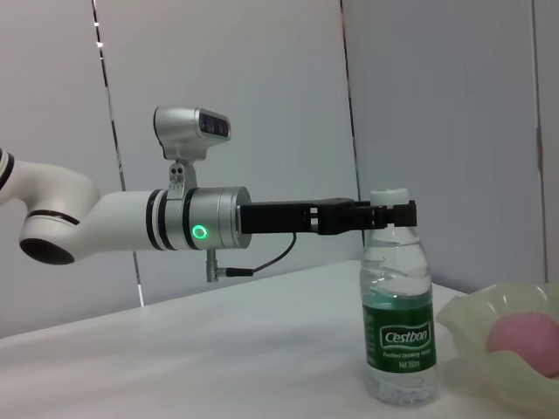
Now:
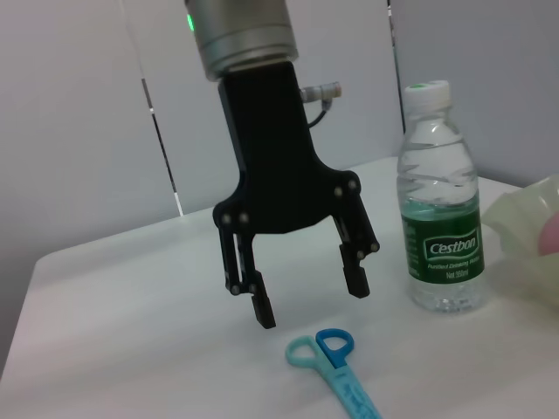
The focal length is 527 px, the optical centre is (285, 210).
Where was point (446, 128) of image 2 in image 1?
[406, 231]
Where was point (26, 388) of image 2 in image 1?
out of view
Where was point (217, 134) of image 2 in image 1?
hidden
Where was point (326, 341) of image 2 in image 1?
out of view
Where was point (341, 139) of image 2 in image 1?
[307, 237]
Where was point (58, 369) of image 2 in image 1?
out of view
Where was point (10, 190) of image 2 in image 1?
out of view
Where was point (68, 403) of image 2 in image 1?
out of view
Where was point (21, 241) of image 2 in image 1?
out of view
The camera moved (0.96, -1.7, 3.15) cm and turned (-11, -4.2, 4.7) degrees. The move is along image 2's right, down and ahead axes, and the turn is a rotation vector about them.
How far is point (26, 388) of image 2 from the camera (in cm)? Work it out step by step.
Same point in image 1: out of view, so can't triangulate
Depth by eye: about 44.1 cm
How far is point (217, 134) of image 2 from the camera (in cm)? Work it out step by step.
Same point in image 1: hidden, so can't triangulate
Depth by eye: about 82.4 cm
